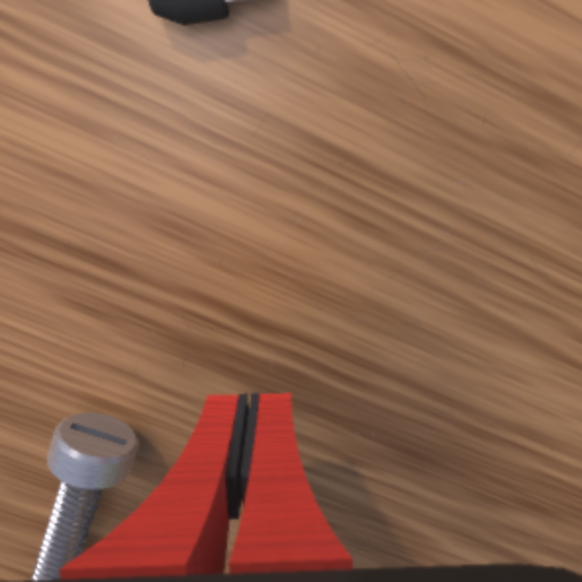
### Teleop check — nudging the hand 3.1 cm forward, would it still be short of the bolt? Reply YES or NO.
NO

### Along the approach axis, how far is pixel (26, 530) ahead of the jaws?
about 3.5 cm

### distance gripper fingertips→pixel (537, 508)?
about 11.0 cm

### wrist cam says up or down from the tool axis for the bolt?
down

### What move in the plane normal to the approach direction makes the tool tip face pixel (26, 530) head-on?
left by 7.6 cm, down by 6.4 cm

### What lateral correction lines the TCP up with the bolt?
left by 4.6 cm

